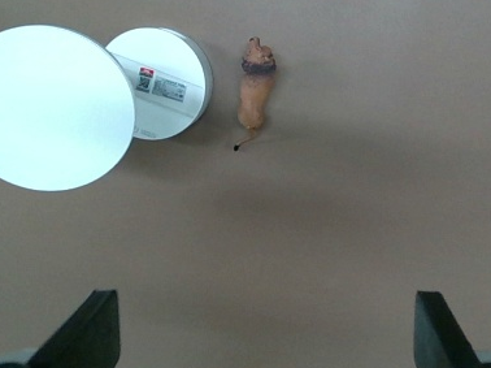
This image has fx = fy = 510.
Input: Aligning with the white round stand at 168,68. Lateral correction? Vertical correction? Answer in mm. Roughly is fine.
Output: Left: 127mm and up: 76mm.
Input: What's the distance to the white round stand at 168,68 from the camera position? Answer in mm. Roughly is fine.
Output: 521mm.
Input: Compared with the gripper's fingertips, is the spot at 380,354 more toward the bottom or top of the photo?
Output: Bottom.
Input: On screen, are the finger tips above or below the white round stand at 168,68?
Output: Below.
